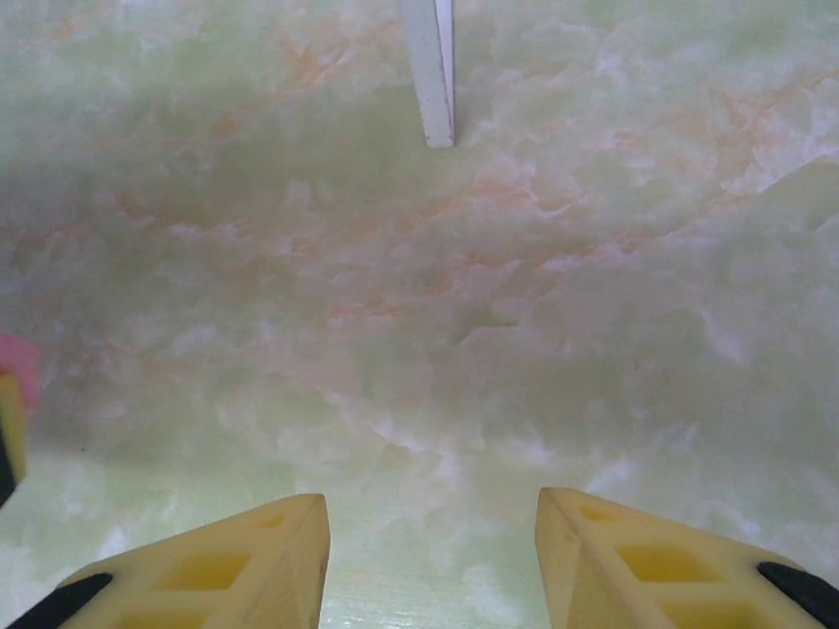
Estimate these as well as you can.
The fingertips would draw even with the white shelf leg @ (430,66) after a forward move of 0.13 meters.
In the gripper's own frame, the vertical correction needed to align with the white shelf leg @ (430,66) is 0.08 meters up.
